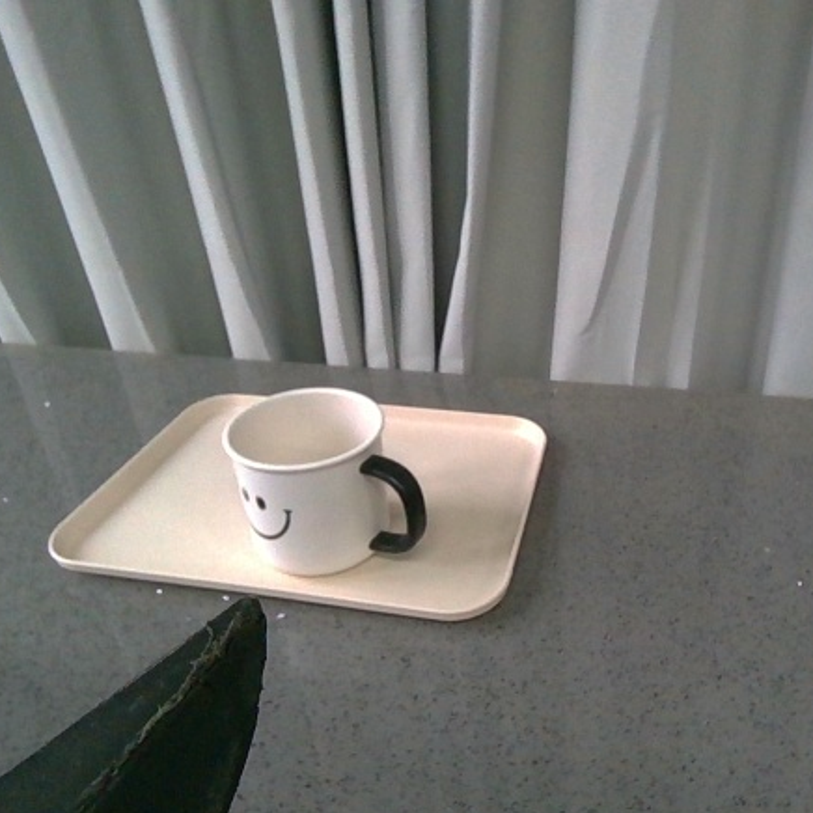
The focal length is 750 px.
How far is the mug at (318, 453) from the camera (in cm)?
49.2
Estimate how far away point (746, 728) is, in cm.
36.8
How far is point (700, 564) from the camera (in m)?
0.474
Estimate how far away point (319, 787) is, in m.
0.341
